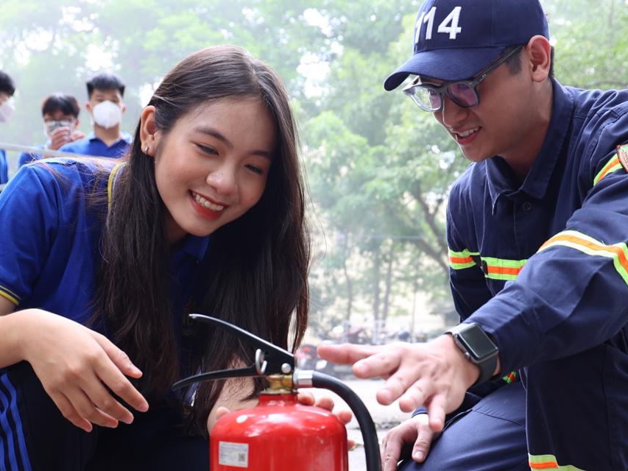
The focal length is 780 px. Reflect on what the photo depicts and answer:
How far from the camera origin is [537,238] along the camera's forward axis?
1.76m

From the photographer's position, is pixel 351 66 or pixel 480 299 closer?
pixel 480 299

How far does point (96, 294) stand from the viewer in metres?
1.69

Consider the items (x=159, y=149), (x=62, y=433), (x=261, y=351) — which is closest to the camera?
(x=261, y=351)

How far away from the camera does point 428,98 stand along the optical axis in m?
1.78

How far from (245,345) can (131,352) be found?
0.25 meters

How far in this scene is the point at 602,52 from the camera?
732cm

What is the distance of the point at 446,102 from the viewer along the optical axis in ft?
5.55

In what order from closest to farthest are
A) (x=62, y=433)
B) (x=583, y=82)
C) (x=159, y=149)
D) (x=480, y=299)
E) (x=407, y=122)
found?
(x=62, y=433) < (x=159, y=149) < (x=480, y=299) < (x=583, y=82) < (x=407, y=122)

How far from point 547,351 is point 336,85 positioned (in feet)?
45.4

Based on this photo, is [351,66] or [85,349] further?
[351,66]

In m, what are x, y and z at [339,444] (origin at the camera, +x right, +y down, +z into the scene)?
(0.04, 0.33, 1.25)

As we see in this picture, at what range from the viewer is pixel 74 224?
1695mm

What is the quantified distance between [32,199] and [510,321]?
1.01 metres

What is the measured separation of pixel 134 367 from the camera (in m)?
1.28

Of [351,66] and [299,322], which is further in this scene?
[351,66]

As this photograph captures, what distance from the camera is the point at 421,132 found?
1062cm

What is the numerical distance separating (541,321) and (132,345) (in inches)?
36.3

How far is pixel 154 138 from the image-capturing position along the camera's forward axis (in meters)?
1.76

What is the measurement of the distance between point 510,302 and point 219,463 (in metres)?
0.52

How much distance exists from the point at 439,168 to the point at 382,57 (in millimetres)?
5811

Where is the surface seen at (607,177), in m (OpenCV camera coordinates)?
(0.54, -0.11, 1.45)

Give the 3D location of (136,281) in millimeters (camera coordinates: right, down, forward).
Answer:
(-378, 98, 1676)
